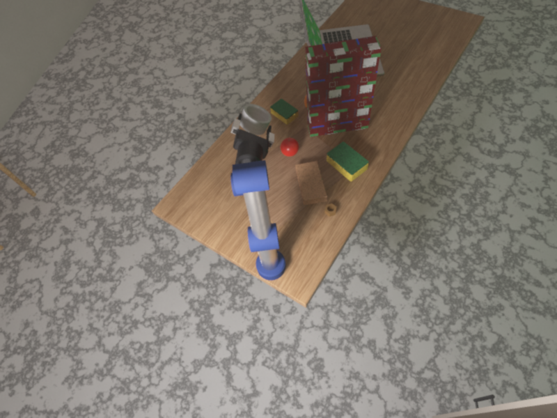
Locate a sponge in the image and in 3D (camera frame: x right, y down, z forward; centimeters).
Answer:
[347, 161], at (21.3, -14.8, 117.0)

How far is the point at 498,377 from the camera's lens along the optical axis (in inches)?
65.39

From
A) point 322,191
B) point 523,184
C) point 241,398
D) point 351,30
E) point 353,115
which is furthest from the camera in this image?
point 523,184

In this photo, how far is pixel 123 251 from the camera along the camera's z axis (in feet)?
7.057

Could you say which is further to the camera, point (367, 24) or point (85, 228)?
point (85, 228)

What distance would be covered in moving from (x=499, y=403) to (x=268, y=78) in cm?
238.5

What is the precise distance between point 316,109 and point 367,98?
162mm

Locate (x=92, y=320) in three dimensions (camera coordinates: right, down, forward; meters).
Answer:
(-0.965, 0.577, 1.959)

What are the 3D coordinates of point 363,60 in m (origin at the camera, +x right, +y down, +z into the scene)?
(0.234, -0.412, 1.043)

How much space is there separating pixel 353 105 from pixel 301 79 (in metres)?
0.342

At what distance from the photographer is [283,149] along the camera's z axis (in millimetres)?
1213

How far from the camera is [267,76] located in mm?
2808

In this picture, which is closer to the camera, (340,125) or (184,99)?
(340,125)

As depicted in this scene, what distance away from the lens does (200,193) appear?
120.5 cm

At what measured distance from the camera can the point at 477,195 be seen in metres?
2.137

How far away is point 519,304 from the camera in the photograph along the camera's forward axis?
1813 millimetres

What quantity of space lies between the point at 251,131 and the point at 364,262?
1.116 m

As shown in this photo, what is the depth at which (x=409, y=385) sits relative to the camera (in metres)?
1.675

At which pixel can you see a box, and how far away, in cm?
(310, 183), 115.3 cm
